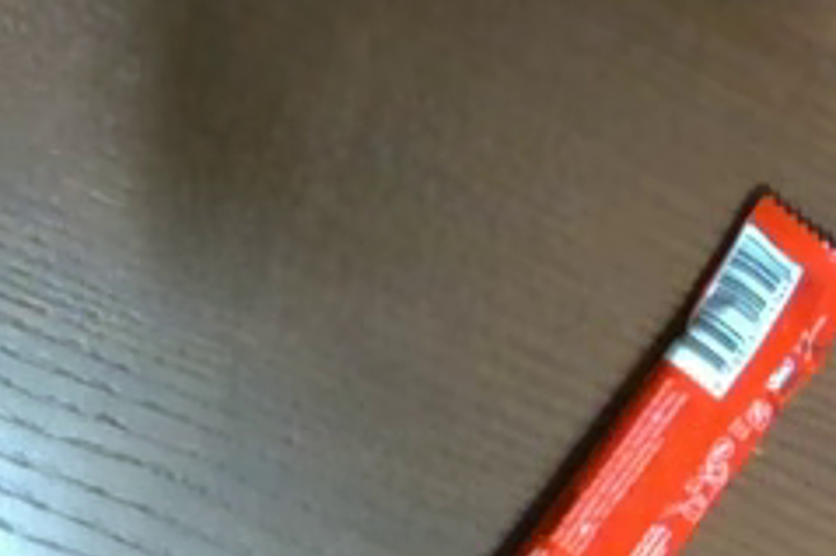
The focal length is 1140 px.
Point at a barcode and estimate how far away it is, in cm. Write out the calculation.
Pixel: (757, 278)
Edges: (696, 381), (775, 249)
Size in the image = sqrt((775 - 696)^2 + (381 - 249)^2) = 154 px
True size: about 3.2 cm
Distance = focal length * true size / size in the image = 1140 * 3.2 / 154 = 23.7 cm
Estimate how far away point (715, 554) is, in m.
0.24
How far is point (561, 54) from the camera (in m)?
0.23
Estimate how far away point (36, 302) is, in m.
0.22
